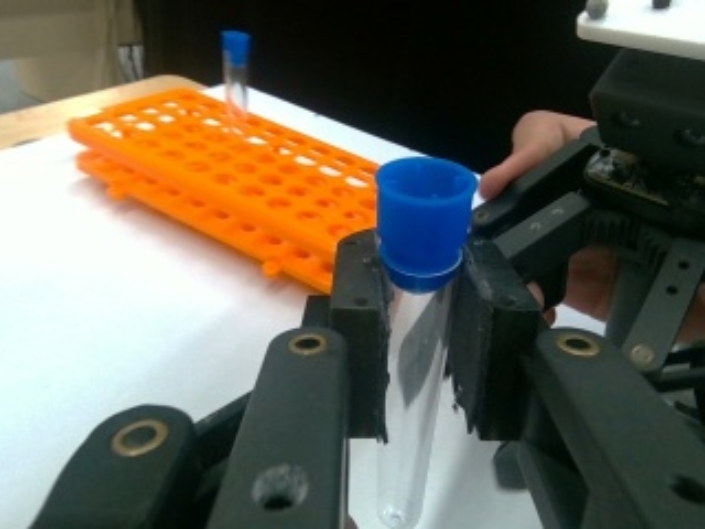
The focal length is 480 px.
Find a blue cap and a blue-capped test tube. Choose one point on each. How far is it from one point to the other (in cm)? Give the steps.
Blue cap: pixel (426, 186), depth ≈ 9.8 cm
Blue-capped test tube: pixel (426, 217), depth ≈ 8.7 cm
Difference across the image ≈ 0.7 cm
Depth difference = 9.8 − 8.7 = 1.1 cm
Distance = √(difference across the image² + depth difference²) = √(0.7² + 1.1²) = 1.3 cm
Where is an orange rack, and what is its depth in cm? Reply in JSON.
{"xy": [274, 192], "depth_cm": 31.7}
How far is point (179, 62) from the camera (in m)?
1.345
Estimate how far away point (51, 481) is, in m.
0.198
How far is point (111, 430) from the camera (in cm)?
6.0
